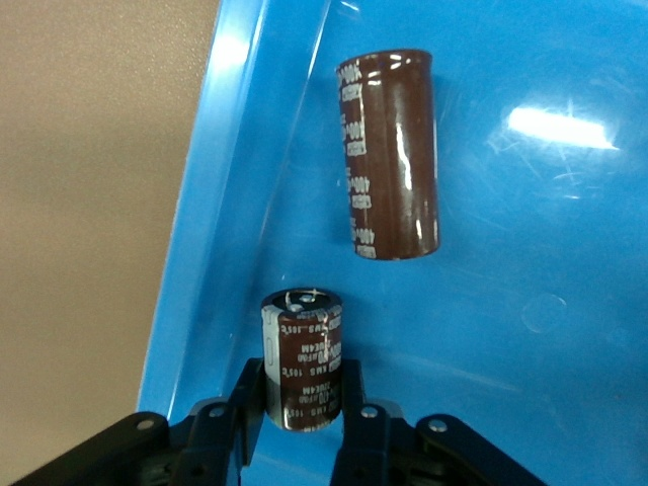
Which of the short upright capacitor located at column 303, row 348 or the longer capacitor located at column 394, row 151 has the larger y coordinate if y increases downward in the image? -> the short upright capacitor
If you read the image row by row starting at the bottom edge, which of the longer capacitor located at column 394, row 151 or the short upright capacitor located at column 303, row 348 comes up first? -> the short upright capacitor
